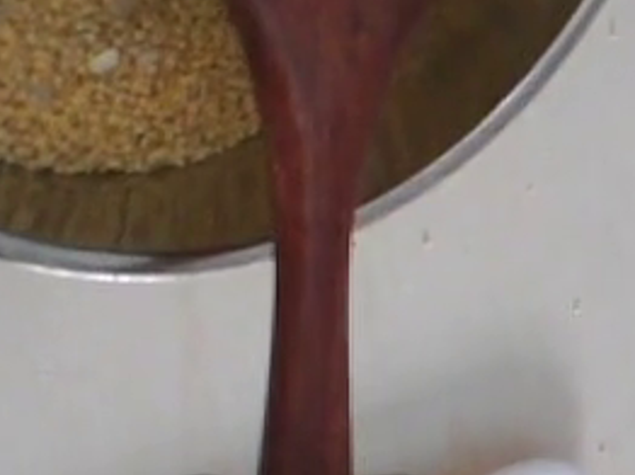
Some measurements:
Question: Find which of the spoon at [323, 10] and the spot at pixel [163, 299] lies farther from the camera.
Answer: It's the spot at pixel [163, 299].

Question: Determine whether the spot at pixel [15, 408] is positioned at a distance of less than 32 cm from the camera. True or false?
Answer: true

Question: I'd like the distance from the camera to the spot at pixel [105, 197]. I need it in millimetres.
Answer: The camera is 147 mm from the spot at pixel [105, 197].

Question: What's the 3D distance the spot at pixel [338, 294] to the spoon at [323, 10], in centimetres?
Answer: Roughly 3.0 cm.

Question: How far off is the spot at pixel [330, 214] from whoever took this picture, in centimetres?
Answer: 11.3 cm, roughly.

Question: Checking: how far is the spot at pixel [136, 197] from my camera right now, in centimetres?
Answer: Looks like 14.9 cm.

